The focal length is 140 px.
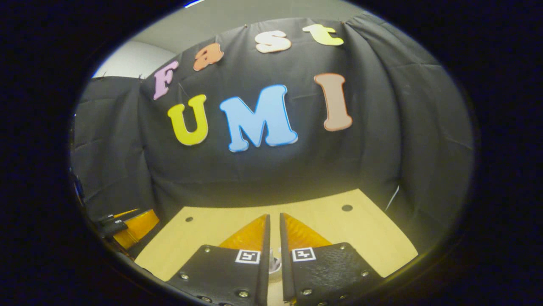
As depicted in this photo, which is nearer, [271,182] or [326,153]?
[326,153]

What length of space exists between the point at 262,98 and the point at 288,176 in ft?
1.39

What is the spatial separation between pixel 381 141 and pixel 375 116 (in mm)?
146

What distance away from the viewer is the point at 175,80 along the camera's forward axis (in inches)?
21.91

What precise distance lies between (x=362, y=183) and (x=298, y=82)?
65.6 centimetres

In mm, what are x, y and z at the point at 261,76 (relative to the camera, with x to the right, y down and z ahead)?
(-29, -447, 501)

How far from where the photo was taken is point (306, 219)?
0.55 m

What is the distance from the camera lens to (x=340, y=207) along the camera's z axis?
0.57 meters

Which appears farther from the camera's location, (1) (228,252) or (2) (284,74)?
(2) (284,74)

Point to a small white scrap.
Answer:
(275, 264)

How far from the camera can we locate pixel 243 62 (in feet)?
1.58

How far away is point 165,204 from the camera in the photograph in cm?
86.4

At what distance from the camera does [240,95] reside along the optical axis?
0.55m

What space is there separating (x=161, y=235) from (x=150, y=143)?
703mm

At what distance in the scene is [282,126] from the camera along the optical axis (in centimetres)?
57.4

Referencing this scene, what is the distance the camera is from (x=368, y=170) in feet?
1.97

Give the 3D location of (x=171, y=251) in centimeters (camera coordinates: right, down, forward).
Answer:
(-43.6, 43.7, 38.8)

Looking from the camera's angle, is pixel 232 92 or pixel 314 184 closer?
pixel 232 92
